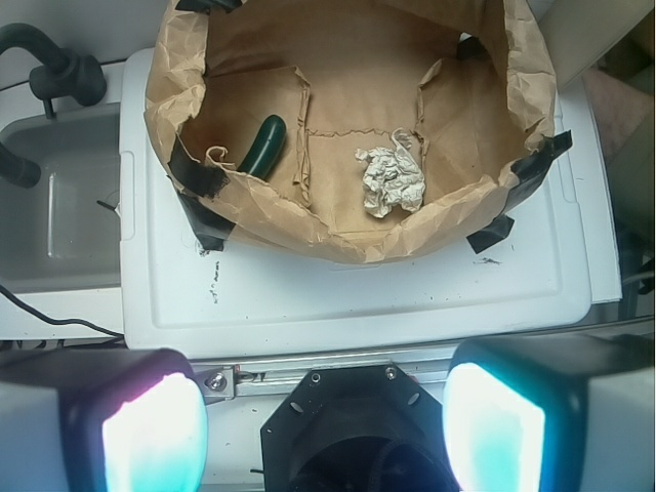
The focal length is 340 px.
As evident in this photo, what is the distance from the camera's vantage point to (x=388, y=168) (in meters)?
0.267

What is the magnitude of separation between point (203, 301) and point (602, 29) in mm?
398

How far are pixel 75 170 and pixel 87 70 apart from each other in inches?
5.15

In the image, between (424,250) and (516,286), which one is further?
(516,286)

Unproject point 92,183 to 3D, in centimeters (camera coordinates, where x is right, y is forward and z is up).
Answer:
(-26.2, 39.2, 8.0)

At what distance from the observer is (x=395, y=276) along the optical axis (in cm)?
29.2

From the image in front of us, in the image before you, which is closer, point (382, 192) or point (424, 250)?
point (424, 250)

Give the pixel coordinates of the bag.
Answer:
(337, 231)

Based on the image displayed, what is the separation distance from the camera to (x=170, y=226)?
30.2 cm

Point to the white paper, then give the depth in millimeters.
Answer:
(391, 179), 268 millimeters

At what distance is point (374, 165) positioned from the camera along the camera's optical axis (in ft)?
0.878

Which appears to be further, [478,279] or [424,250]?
[478,279]

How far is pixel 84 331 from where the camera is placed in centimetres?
31.6

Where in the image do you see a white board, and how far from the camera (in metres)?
[359, 297], 0.291 metres

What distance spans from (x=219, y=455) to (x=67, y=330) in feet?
0.629

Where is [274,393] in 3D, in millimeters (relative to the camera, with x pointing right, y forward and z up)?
(-32, 285, -121)

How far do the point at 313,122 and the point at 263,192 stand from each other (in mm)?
166

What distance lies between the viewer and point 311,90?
30.9 centimetres

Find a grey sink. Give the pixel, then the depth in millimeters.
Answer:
(55,196), 393 millimeters

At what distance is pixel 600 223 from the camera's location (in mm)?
294

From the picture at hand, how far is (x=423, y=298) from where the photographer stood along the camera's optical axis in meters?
0.290
